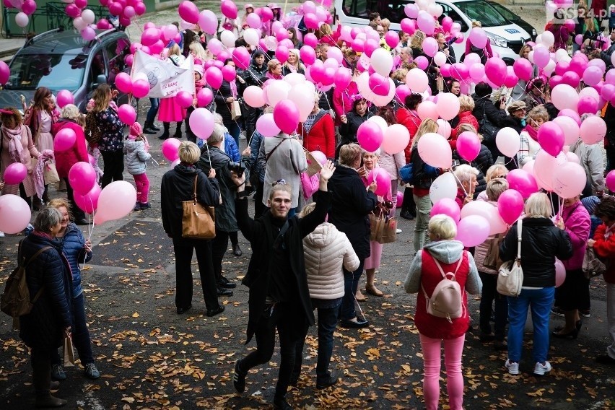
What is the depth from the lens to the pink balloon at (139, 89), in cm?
1160.2
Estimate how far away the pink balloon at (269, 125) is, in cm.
822.7
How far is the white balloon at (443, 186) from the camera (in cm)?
744.9
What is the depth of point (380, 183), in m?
7.695
